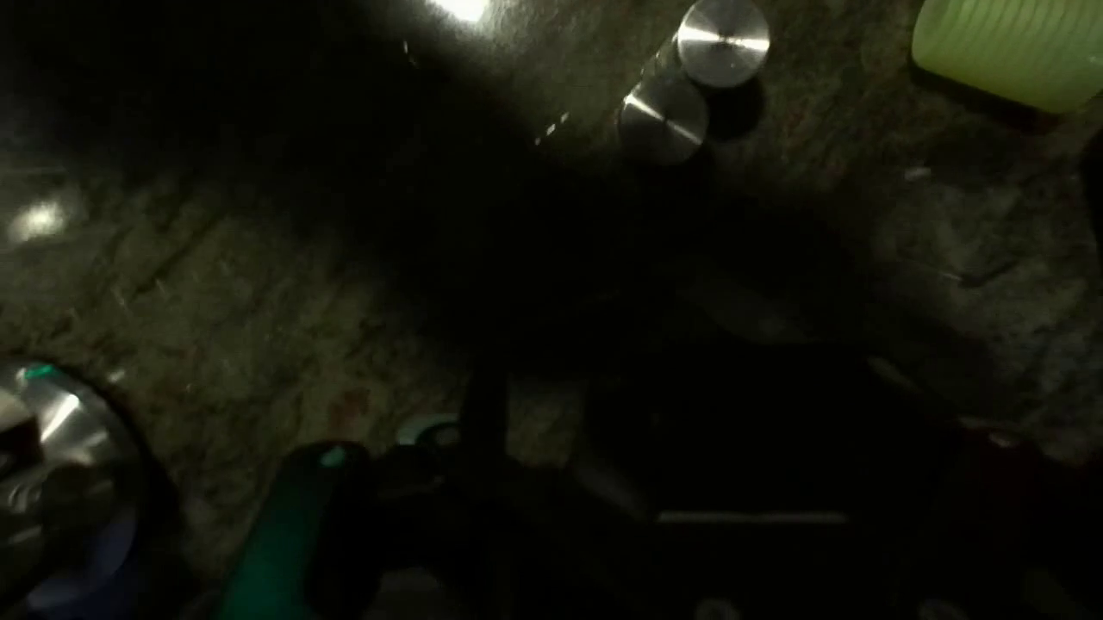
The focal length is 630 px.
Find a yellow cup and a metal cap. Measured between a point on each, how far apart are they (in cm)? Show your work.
Yellow cup: pixel (1017, 48), depth ≈ 32.5 cm
Metal cap: pixel (725, 28), depth ≈ 29.7 cm
Gap across the image ≈ 15.7 cm
Depth gap = 32.5 - 29.7 = 2.8 cm
Straight-line distance = √(gap across the image² + depth gap²) = √(15.7² + 2.8²) = 15.9 cm
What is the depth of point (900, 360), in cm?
43.1
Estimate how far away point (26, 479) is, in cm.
39.6
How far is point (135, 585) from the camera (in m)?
0.496
